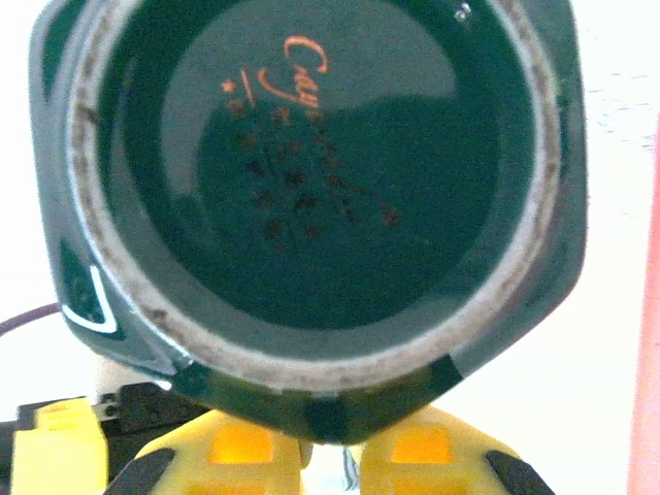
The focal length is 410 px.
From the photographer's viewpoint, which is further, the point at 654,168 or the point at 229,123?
the point at 654,168

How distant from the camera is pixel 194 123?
62 millimetres

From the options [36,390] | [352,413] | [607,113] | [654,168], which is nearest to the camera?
[352,413]

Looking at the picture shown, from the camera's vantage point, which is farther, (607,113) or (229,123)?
(607,113)

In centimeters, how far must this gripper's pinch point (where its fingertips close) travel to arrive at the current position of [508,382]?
27.7

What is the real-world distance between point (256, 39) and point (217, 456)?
2.52 inches

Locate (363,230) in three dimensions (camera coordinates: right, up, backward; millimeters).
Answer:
(5, 3, -65)

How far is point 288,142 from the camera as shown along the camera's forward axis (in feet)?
0.21

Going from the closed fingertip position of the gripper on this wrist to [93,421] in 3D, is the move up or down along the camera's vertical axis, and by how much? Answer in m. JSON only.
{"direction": "down", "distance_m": 0.032}

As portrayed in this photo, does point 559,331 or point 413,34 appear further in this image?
point 559,331

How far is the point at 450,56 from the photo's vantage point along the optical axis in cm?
6.3

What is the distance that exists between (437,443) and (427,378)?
13mm

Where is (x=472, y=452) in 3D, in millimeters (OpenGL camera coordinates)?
(22, -31, -62)

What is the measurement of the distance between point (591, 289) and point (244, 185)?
30.9cm

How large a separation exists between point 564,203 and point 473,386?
318 millimetres

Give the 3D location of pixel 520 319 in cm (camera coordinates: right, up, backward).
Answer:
(2.9, -1.0, -6.2)

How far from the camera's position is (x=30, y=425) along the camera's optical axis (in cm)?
15.4

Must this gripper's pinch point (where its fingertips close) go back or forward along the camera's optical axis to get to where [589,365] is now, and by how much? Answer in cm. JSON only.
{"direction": "forward", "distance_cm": 18.9}

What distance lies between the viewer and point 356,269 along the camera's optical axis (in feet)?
0.21

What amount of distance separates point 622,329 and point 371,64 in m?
0.30

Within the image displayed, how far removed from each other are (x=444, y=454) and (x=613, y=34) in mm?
397

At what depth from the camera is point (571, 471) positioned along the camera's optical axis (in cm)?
27.4

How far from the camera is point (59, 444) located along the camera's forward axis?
141mm

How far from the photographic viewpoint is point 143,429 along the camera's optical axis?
0.688 ft

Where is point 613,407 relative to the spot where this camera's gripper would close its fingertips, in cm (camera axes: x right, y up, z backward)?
(18.7, -6.8, -17.2)

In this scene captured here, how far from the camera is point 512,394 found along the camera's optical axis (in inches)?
12.46

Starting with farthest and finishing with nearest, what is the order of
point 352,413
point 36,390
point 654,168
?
1. point 36,390
2. point 654,168
3. point 352,413
